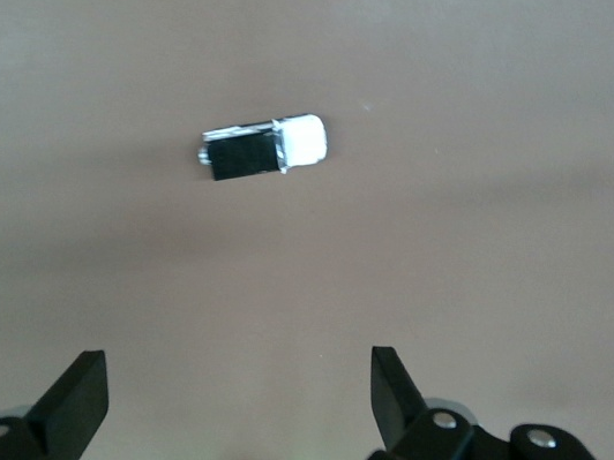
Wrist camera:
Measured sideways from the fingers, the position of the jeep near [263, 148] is 0.1 in to the right.
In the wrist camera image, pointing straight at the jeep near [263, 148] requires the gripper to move up.
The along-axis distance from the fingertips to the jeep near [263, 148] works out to 12.5 in.
